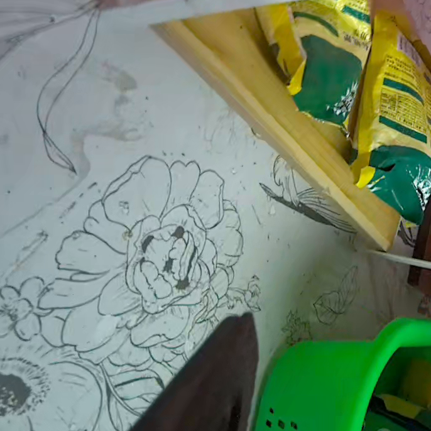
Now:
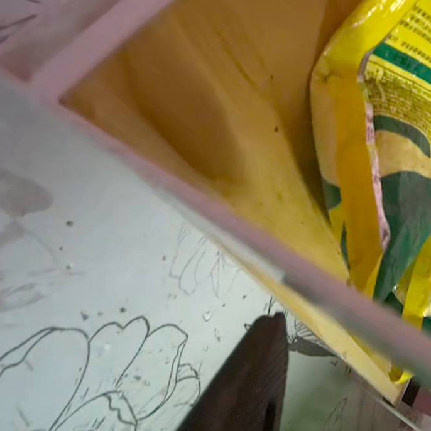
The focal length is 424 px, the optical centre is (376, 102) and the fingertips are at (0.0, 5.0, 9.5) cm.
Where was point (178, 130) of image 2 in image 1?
[192, 23]
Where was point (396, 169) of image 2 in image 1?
[309, 34]
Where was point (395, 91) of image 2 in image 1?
[305, 2]
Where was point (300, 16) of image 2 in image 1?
out of view
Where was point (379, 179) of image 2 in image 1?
[299, 37]
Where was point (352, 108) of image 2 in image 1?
[280, 10]
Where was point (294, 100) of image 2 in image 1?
[248, 13]
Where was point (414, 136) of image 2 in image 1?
[322, 22]
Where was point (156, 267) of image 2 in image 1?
[196, 132]
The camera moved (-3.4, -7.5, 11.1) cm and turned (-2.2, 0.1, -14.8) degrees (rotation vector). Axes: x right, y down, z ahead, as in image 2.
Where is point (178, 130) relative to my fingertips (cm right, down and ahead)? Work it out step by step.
Match in image 1: (192, 23)
Lens distortion: small
With the camera's turn undone = (192, 23) rotated by (2.2, -0.1, 14.8) degrees = (218, -39)
Shift in y = -39 - 130 = -169 px
Pixels from centre = -39 - 102 = -141 px
Depth = (focal length × move down - pixels from centre × move ahead) / shift = (424 × (-7.5) - (-141) × 11.1) / (-169) = (-3180 - (-1565.1)) / (-169) = -1614.9 / (-169) = 9.6 cm
Right of the camera = (x - centre x) × depth / focal length = (178 - 376) × 9.6 / 424 = -4.5 cm
Down from the camera = (y - centre y) × depth / focal length = (130 - 102) × 9.6 / 424 = 0.6 cm
Offset = (right, down, depth) - fingertips = (-4.5, 0.6, 9.6) - (0.0, 5.0, 9.5) = (-4.5, -4.4, 0.1) cm
Would the fingertips close on that exact spot? no
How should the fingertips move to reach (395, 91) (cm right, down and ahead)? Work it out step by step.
Match in image 1: (305, 2)
Lens distortion: small
With the camera's turn undone = (305, 2) rotated by (2.2, -0.1, 14.8) degrees = (334, -30)
Shift in y = -30 - 91 = -121 px
Pixels from centre = -30 - 102 = -132 px
Depth = (focal length × move down - pixels from centre × move ahead) / shift = (424 × (-7.5) - (-132) × 11.1) / (-121) = (-3180 - (-1465.2)) / (-121) = -1714.8 / (-121) = 14.2 cm
Right of the camera = (x - centre x) × depth / focal length = (395 - 376) × 14.2 / 424 = 0.6 cm
Down from the camera = (y - centre y) × depth / focal length = (91 - 102) × 14.2 / 424 = -0.4 cm
Offset = (right, down, depth) - fingertips = (0.6, -0.4, 14.2) - (0.0, 5.0, 9.5) = (0.6, -5.4, 4.7) cm
Would the fingertips close on that exact spot? no
